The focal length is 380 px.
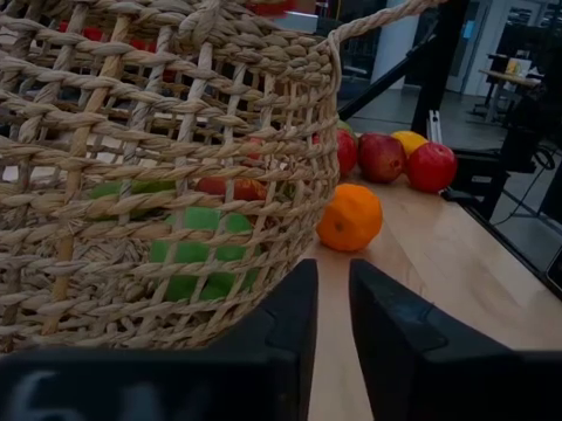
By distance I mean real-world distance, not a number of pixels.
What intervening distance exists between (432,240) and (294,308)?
1.443 feet

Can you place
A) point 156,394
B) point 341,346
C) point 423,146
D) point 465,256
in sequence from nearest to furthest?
point 156,394
point 341,346
point 465,256
point 423,146

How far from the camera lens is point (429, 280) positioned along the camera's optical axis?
390mm

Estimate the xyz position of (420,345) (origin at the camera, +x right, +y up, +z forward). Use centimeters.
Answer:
(2.3, -2.2, 6.0)

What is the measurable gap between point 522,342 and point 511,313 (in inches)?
1.56

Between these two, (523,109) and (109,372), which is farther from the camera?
(523,109)

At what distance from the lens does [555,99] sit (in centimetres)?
66.7

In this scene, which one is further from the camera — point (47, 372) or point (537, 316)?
point (537, 316)

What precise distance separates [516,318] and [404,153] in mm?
355

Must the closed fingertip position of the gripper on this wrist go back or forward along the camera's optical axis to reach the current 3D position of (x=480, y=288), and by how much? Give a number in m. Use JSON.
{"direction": "forward", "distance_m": 0.276}

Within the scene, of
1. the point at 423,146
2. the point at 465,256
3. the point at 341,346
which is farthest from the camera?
the point at 423,146

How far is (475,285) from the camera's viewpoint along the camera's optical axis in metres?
0.388

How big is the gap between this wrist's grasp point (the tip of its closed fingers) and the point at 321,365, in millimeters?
196

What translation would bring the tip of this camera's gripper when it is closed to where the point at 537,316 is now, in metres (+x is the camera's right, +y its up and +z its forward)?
(0.231, -0.082, 0.239)

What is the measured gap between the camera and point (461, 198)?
59.9 centimetres

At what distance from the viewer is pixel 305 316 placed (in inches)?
2.78

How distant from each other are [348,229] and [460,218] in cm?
23.4

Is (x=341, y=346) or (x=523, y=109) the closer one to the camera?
(x=341, y=346)

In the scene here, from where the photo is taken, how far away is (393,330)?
7.0cm

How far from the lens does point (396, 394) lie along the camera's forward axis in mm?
70

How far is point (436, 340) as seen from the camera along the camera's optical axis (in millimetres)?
60

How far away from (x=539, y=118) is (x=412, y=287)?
1.785 ft

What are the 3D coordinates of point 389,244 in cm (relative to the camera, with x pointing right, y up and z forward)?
(13.0, -4.2, 44.7)

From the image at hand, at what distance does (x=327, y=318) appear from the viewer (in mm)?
325

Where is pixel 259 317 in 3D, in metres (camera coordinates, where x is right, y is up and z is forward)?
(-0.004, -0.020, 0.070)

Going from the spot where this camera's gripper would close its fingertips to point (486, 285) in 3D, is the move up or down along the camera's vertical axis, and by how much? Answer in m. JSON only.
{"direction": "down", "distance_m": 0.060}

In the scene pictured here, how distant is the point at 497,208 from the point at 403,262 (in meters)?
0.486
